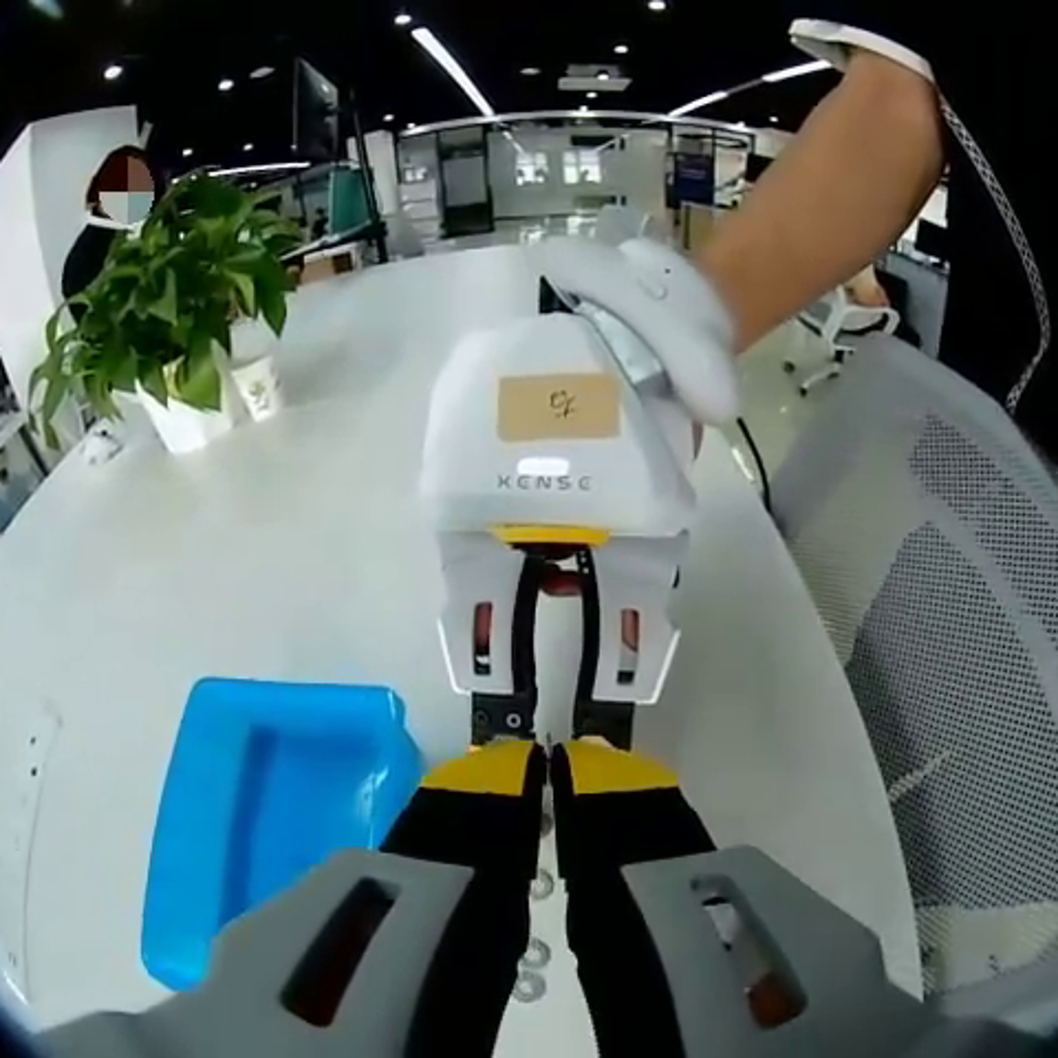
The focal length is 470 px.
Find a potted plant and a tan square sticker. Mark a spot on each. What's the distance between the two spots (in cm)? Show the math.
Potted plant: at (199, 270), depth ≈ 32.6 cm
Tan square sticker: at (538, 406), depth ≈ 9.2 cm
Difference across the image ≈ 43.4 cm
Depth difference = 32.6 - 9.2 = 23.4 cm
Distance = sqrt(difference across the image^2 + depth difference^2) = sqrt(43.4^2 + 23.4^2) = 49.3 cm
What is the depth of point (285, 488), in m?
0.39
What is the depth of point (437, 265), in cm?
118.3
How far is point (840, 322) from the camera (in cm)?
155.6
